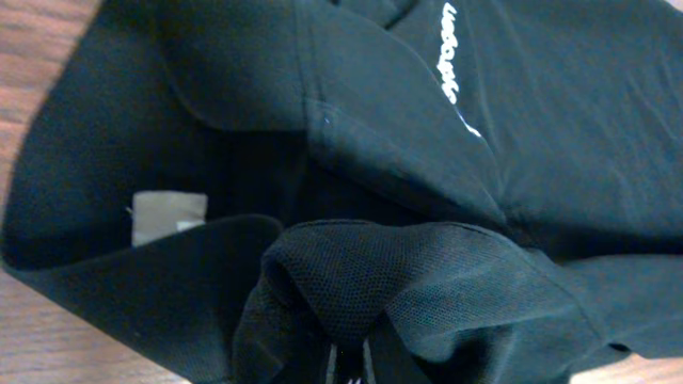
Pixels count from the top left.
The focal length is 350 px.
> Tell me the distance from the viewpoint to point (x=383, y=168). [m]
0.176 metres.
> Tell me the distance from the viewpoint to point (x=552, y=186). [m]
0.238 metres.
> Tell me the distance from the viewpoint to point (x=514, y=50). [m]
0.248 metres.
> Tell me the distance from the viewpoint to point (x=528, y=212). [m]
0.227 metres.
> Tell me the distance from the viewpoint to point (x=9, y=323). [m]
0.120 metres.
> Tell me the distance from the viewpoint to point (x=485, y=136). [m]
0.214 metres.
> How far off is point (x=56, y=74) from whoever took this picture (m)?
0.138 metres.
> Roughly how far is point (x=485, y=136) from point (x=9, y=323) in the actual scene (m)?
0.239 metres.
